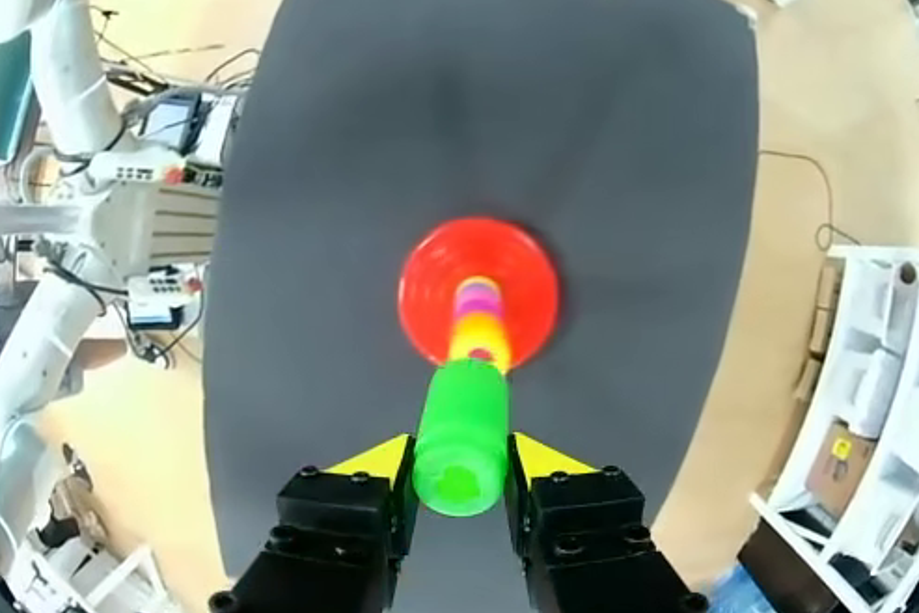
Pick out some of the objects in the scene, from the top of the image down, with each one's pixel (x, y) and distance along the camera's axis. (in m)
- red plastic plate: [502, 252], 0.407 m
- brown cardboard box: [811, 369], 1.146 m

